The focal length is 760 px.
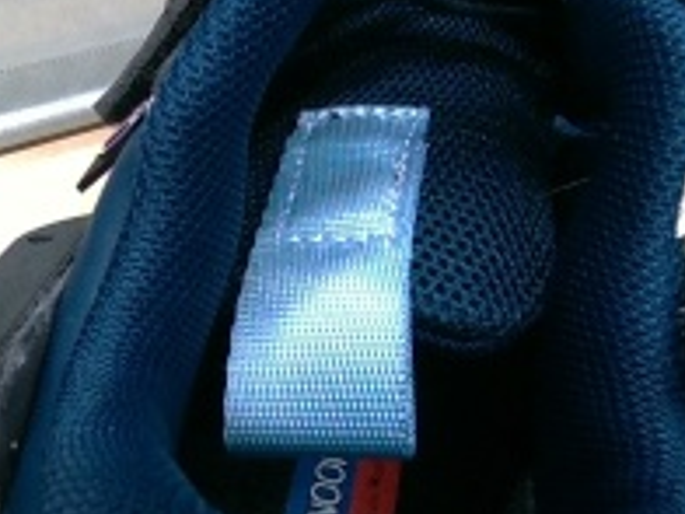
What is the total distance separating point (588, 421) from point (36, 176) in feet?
0.59

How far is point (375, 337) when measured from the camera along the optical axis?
0.07m

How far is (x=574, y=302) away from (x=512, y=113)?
2.3cm

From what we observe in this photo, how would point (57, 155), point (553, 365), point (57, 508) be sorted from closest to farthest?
point (57, 508)
point (553, 365)
point (57, 155)

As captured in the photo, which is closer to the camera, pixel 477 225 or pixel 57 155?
pixel 477 225

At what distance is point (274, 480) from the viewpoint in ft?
0.26

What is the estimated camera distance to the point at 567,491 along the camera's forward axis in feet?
0.26

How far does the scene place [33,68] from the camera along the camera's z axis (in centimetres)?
23.0

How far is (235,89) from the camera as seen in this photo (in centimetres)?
7.4

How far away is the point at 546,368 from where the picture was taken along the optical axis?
0.08 metres

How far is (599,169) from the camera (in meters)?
0.08

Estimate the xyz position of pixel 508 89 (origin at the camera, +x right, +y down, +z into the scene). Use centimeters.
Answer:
(2.0, -2.0, 9.0)

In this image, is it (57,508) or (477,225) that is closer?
(57,508)

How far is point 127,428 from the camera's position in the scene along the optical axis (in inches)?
2.62

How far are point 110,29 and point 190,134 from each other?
7.50 inches

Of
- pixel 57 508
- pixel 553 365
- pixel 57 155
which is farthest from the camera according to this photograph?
pixel 57 155

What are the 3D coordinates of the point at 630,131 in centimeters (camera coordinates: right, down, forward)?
(3.0, -1.3, 8.1)

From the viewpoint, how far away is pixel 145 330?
7.1 cm

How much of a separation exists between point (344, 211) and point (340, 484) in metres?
0.03

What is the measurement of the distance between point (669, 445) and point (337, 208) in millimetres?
40

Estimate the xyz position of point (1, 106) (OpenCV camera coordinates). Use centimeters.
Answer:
(-10.0, -4.4, 21.6)

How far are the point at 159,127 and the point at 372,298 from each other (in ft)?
0.09

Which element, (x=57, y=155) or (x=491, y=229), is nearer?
(x=491, y=229)
